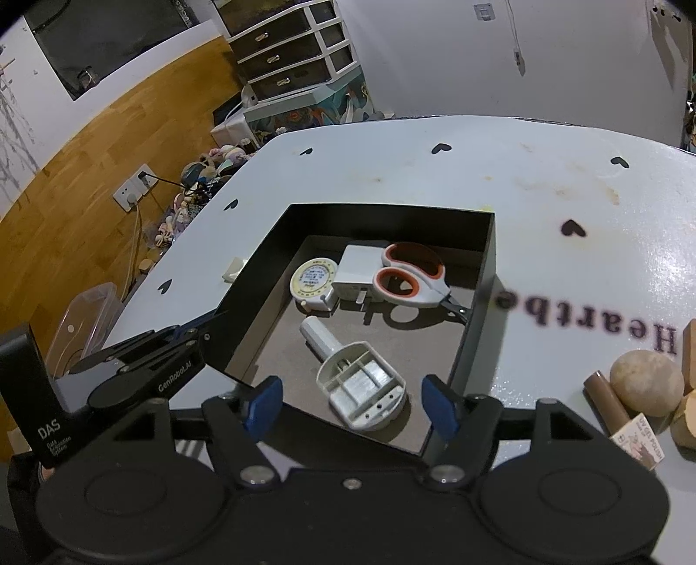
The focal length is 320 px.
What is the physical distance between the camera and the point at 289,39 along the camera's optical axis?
2.332 ft

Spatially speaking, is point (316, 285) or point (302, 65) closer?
point (316, 285)

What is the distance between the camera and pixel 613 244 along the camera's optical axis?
9.22 inches

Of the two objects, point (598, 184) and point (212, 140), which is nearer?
point (598, 184)

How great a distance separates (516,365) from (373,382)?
0.350 feet

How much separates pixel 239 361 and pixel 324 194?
25.8 centimetres

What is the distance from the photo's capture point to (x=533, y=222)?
282 millimetres

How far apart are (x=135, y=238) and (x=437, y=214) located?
1077 mm

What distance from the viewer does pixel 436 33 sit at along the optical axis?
71.9cm

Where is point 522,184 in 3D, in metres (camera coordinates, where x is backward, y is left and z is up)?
(-0.317, -0.191, 0.135)

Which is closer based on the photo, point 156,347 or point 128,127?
point 156,347

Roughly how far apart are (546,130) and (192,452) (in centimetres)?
59.7

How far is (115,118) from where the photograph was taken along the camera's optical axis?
72.3 cm

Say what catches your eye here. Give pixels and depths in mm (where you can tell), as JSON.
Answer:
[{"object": "nail polish bottle", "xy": [640, 439]}, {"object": "black open box", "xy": [483, 304]}, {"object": "white charger", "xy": [359, 267], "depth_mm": 281}, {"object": "brown cylinder", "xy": [607, 402], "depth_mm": 158}, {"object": "round tape measure", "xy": [314, 278], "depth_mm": 307}, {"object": "wooden ball", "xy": [646, 383]}]

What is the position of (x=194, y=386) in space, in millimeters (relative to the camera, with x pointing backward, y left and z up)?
(-305, 170, -88)

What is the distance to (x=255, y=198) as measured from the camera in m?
0.497

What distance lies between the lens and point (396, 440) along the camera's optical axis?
0.214 meters

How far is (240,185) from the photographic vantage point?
554mm
